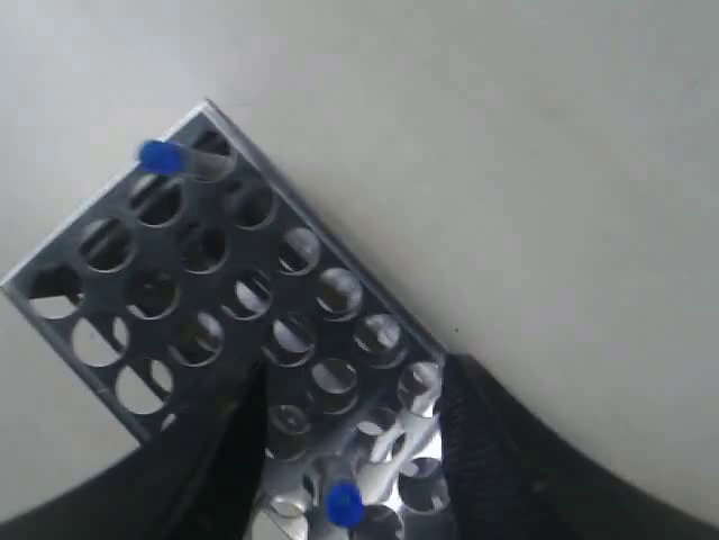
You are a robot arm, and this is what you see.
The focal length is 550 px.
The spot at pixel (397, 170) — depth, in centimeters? roughly 30.6 centimeters
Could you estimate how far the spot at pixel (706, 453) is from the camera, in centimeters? roughly 29.4 centimeters
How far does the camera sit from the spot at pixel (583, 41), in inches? roughly 12.2 inches
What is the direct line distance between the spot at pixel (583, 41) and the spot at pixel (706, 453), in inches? roughly 9.1 inches
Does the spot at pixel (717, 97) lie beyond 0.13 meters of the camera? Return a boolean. true
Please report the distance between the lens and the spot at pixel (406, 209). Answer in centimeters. roughly 30.5 centimeters
